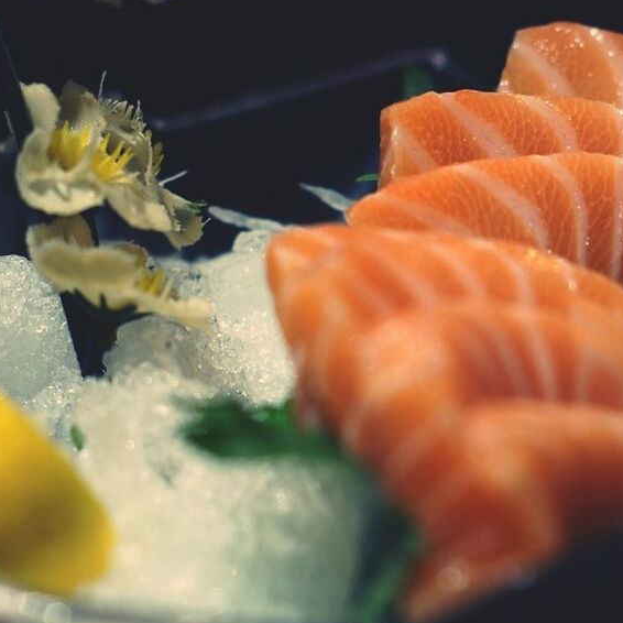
Between the point at (149, 422) and the point at (317, 119), the one closer to the camera is the point at (149, 422).
Between the white flower garnish near (97, 162) and the point at (383, 436), the one closer to the camera is the point at (383, 436).
The point at (317, 291) is at a depth of 19 cm.
The real-world distance between the white flower garnish near (97, 162) and the point at (149, 422) is approximately 3 cm.
Measured point to point, the point at (317, 291) and the point at (383, 436) are 2 cm apart.
